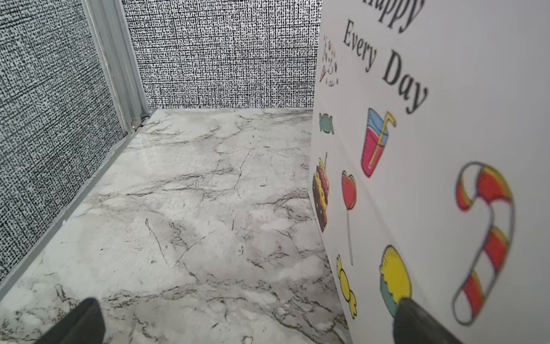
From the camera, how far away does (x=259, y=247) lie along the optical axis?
0.891 feet

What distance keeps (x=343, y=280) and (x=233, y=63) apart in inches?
14.76

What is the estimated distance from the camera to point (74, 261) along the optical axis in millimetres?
259

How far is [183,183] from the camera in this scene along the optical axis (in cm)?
33.7

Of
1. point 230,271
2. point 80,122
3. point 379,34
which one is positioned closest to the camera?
point 379,34

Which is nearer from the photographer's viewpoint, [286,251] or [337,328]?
[337,328]

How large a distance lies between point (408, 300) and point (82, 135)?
18.23 inches

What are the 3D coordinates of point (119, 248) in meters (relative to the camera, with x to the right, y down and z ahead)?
(-0.146, 0.066, 0.270)

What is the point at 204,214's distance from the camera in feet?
0.990

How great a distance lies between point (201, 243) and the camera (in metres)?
0.274

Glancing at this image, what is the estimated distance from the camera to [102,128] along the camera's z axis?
1.502 ft

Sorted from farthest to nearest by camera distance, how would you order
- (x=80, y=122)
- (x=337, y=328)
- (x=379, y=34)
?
(x=80, y=122) → (x=337, y=328) → (x=379, y=34)

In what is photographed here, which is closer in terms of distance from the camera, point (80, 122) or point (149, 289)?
point (149, 289)

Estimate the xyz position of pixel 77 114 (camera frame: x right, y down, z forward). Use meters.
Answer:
(-0.289, -0.078, 0.399)

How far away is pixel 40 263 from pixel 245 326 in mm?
197

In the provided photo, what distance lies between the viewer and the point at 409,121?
11.8 cm

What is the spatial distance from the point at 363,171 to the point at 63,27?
0.431 meters

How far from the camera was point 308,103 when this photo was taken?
0.492 m

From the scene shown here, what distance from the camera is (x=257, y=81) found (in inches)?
19.54

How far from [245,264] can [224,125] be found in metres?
0.234

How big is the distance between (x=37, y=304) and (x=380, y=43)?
0.299 meters

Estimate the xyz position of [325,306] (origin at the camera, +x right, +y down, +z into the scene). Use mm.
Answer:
(35, 91, 232)

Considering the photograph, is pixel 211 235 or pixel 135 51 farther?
pixel 135 51
